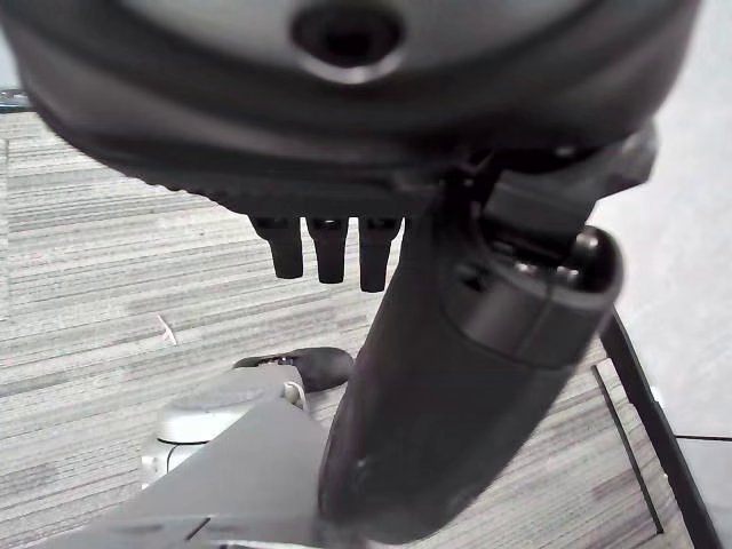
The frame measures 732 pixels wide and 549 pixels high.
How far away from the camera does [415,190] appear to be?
59mm

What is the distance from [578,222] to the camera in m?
0.051

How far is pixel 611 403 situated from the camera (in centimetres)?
69.7

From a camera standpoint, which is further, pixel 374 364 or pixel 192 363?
pixel 192 363

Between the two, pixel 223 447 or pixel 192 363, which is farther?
pixel 192 363

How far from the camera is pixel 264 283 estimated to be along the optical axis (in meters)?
0.624

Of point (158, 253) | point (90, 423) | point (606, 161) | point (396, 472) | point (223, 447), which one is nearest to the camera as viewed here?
point (606, 161)

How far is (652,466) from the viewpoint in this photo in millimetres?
680

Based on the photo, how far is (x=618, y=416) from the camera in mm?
693

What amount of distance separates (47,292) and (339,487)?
0.680m

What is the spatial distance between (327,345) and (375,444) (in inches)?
21.57

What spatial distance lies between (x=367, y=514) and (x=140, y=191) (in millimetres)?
717

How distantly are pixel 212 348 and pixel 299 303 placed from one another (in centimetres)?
16.1

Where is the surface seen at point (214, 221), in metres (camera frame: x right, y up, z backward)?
(-0.283, 0.121, -0.638)

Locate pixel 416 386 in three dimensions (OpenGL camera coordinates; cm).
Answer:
(0.9, -1.9, -6.5)

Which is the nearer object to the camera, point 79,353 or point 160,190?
point 79,353

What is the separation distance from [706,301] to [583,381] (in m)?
0.247

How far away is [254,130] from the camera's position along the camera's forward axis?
47 millimetres

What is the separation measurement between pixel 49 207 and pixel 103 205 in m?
0.082

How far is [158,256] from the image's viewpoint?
1.971 ft

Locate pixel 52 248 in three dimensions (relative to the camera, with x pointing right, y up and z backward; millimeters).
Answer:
(-524, 63, -570)

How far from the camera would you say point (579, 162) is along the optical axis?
1.88 inches

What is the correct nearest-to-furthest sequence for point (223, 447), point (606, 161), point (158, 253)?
point (606, 161) → point (223, 447) → point (158, 253)
